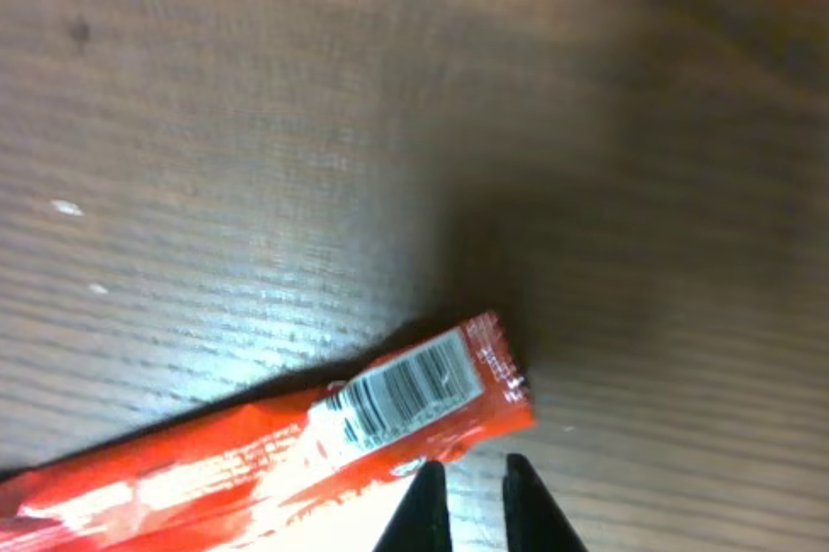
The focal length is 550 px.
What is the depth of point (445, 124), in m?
0.12
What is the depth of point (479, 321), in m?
0.12
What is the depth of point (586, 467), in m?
0.13
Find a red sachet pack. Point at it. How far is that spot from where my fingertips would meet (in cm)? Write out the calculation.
Where the fingertips would meet: at (460, 506), depth ~ 9.5 cm
Red sachet pack: at (80, 534), depth ~ 12.0 cm
Forward = object depth - fingertip depth = 12.0 - 9.5 = 2.5 cm
Right of the fingertips ~ -8.4 cm
Down from the fingertips ~ 1.6 cm
Total distance = sqrt(forward**2 + right**2 + down**2) = sqrt(2.5**2 + (-8.4)**2 + 1.6**2) = 8.9 cm
